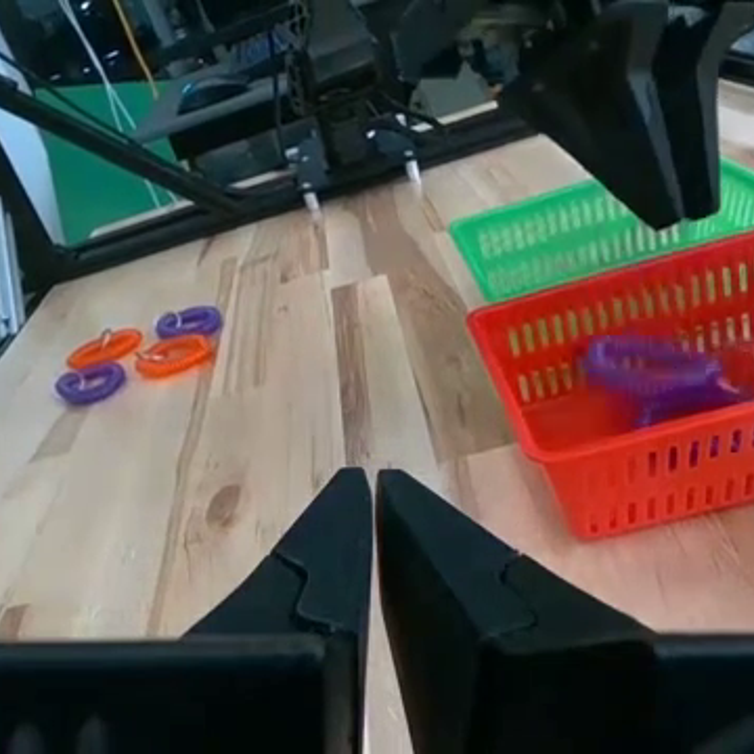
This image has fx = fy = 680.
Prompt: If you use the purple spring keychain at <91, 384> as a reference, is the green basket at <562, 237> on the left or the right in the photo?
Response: Right

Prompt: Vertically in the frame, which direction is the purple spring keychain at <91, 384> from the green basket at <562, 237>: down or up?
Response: Down

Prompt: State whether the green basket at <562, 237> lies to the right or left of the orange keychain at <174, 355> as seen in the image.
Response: Right

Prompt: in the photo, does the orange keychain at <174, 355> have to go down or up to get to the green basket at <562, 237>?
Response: Up

